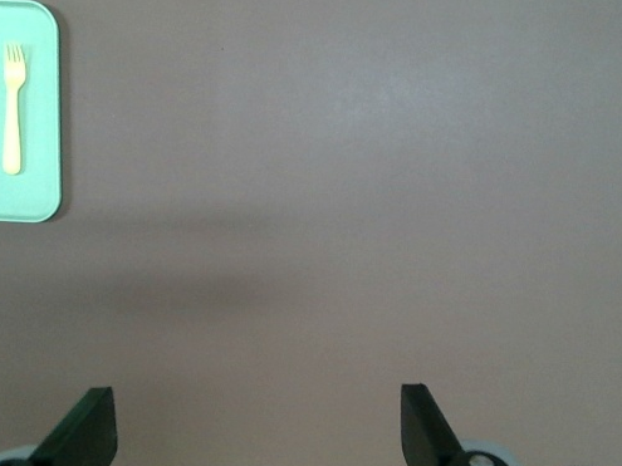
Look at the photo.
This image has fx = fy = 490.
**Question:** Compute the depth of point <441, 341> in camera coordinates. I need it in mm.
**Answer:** I'd estimate 637 mm.

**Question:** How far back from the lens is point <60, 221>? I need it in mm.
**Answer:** It's roughly 600 mm from the lens.

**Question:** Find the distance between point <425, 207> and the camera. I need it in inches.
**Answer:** That's 23.8 in.

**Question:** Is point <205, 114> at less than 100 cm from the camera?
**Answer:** yes

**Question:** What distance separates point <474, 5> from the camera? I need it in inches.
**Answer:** 22.1 in or so.

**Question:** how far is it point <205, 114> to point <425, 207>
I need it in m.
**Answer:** I get 0.292 m.

